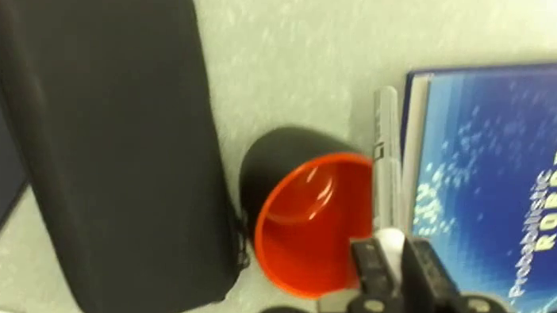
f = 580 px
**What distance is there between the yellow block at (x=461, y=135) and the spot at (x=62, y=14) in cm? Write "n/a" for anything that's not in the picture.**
n/a

